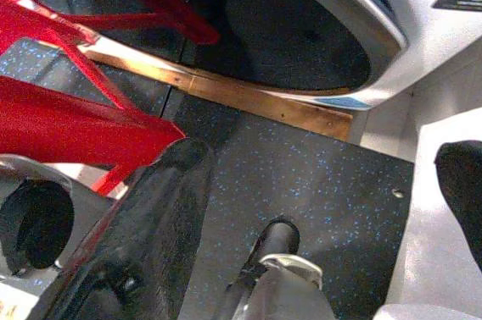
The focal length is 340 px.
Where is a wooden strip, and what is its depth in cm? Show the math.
Position in the image: (327, 122)
Edge pixels: (81, 45), (348, 128)
Size in the image = sqrt((348 - 81)^2 + (128 - 45)^2) = 280 px
True size ≈ 59.6 cm
Distance from the camera = focal length * true size / size in the image = 340 * 59.6 / 280 = 72.4 cm
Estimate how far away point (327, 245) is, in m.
0.620
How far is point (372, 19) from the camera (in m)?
0.209
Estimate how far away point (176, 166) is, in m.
0.073
